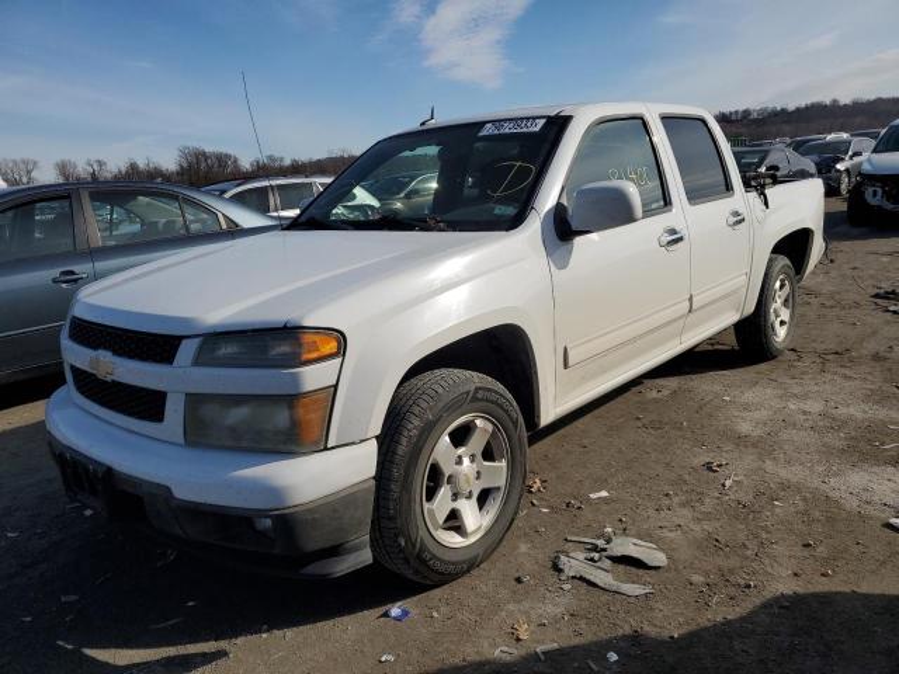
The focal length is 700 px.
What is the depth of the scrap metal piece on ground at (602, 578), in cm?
268.2
